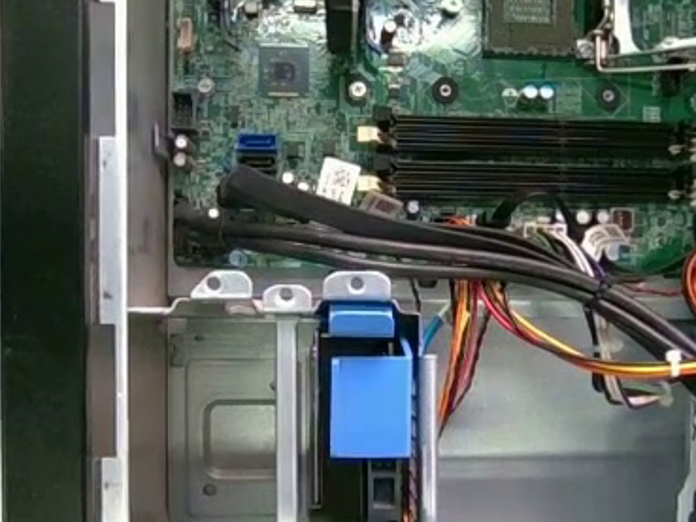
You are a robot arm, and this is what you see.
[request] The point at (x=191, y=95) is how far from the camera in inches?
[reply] around 12.9 inches
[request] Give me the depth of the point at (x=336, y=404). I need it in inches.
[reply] around 7.4 inches
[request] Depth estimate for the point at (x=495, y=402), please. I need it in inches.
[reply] around 13.6 inches
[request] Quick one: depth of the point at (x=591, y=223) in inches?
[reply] around 12.9 inches
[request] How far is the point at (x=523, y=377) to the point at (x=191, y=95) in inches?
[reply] around 7.7 inches
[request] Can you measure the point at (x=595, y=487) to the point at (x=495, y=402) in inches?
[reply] around 2.5 inches
